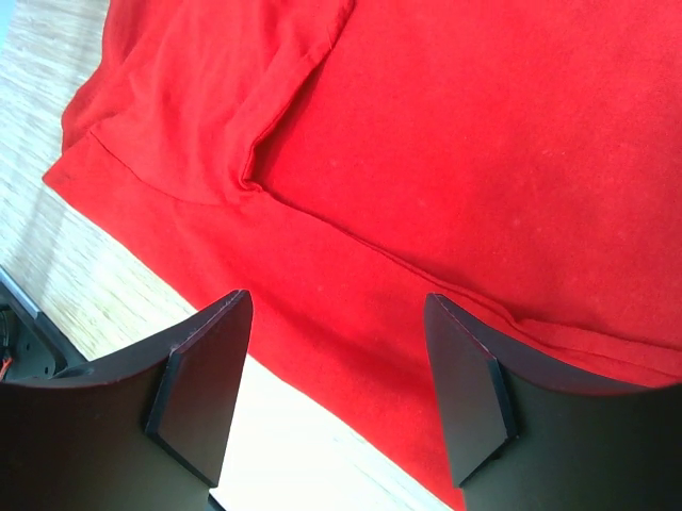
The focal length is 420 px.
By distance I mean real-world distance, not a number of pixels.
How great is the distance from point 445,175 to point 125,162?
0.259 meters

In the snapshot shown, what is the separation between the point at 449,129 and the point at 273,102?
106 mm

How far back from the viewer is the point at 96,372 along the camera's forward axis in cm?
7.7

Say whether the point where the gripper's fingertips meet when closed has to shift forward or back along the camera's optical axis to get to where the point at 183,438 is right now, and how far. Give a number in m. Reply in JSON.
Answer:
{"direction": "back", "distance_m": 0.059}

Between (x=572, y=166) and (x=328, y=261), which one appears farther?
(x=328, y=261)

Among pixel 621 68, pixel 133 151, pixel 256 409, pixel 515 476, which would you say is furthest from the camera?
pixel 133 151

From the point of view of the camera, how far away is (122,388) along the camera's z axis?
2.59 inches

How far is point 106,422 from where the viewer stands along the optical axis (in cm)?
6.1

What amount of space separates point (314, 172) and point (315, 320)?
0.276ft

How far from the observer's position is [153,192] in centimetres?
31.0

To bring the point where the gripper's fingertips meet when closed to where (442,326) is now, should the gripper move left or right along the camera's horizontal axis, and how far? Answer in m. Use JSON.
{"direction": "right", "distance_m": 0.033}

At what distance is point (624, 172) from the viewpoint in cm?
16.5

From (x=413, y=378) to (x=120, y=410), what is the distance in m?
0.156

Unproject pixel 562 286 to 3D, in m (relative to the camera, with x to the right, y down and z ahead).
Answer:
(0.091, 0.013, 0.172)

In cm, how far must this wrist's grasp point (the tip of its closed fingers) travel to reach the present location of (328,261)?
8.1

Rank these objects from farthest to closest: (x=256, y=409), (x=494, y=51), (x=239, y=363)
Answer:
(x=256, y=409) > (x=494, y=51) > (x=239, y=363)

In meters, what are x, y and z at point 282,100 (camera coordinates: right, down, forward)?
(-0.035, -0.090, 0.243)

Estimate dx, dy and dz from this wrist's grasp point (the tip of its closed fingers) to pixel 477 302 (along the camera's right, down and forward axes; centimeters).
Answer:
(6.4, 0.4, 3.8)

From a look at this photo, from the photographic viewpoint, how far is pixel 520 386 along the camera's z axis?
7.2cm

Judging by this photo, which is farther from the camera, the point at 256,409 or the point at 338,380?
the point at 256,409

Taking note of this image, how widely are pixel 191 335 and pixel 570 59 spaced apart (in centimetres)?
18.7

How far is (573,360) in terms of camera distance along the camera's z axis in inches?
6.53

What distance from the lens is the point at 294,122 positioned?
9.87 inches

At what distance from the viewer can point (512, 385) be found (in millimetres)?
76

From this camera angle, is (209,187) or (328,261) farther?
(209,187)

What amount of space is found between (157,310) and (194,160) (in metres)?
0.113

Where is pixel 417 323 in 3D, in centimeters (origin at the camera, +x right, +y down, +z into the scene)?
(3.6, 3.3, 20.1)
